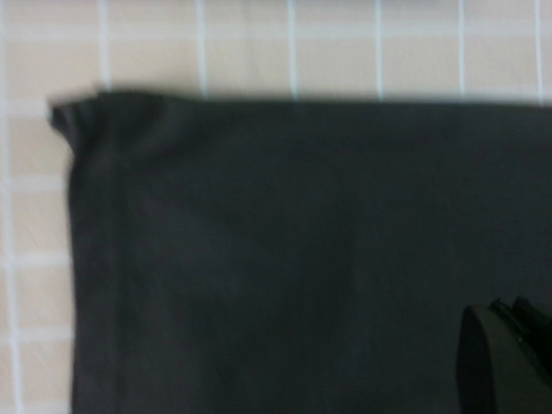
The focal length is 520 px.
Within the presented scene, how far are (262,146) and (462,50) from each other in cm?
11.8

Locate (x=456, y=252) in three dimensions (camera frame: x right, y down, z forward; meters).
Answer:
(0.095, 0.024, 0.270)

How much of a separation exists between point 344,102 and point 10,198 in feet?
0.541

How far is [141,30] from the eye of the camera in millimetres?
251

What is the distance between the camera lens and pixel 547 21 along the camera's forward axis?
0.896 ft

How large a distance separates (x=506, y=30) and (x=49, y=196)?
0.245 m

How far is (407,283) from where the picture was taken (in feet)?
0.869

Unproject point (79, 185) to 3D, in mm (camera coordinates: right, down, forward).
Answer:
(-92, -10, 250)

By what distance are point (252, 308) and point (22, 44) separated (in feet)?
0.536

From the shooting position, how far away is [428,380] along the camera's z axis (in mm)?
265

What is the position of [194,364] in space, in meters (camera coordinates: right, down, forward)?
(-0.040, 0.078, 0.257)

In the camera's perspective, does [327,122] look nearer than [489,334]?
No

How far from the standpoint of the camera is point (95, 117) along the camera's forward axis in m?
0.249

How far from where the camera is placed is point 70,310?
0.829ft

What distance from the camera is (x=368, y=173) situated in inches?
10.22

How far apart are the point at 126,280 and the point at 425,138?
0.165 m

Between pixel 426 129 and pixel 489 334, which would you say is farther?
pixel 426 129

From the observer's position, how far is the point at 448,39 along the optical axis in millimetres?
268

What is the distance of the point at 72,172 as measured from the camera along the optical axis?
0.819ft

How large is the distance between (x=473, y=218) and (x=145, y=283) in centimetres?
17.1
